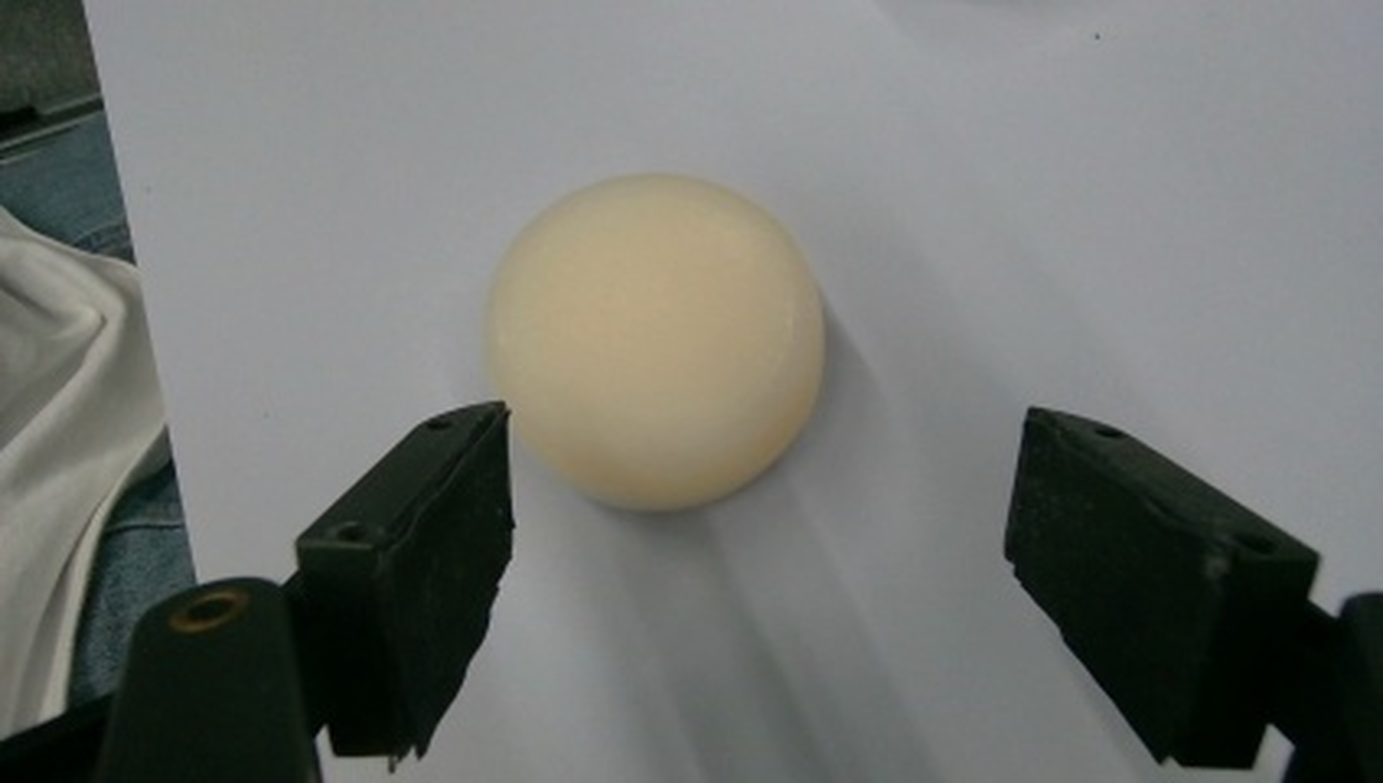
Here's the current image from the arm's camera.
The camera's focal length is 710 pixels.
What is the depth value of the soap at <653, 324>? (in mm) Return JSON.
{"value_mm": 132}
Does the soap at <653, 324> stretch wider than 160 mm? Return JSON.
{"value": false}
